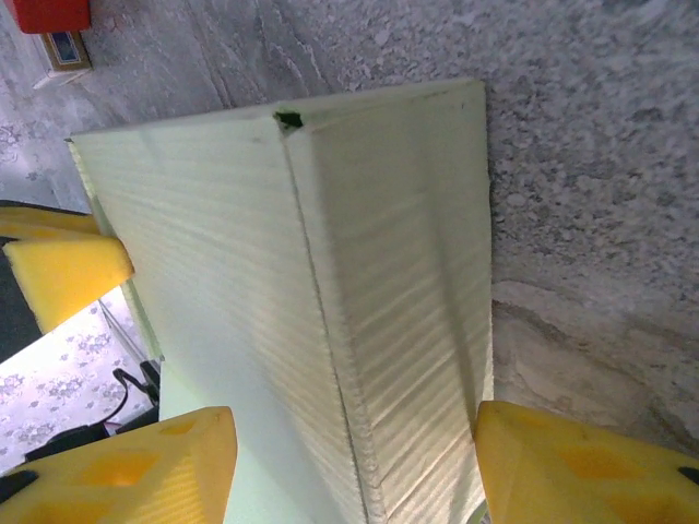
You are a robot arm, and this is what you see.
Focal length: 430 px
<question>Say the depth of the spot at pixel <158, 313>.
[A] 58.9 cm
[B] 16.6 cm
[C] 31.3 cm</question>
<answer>B</answer>
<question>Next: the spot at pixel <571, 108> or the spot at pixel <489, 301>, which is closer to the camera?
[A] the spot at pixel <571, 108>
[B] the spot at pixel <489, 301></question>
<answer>A</answer>
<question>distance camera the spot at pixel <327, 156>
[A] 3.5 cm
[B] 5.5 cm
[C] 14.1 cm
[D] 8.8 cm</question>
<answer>B</answer>
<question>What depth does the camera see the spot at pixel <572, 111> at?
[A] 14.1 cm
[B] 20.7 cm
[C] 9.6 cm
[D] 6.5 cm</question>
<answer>D</answer>
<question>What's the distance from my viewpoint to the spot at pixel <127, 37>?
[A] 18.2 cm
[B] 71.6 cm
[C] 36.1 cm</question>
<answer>A</answer>
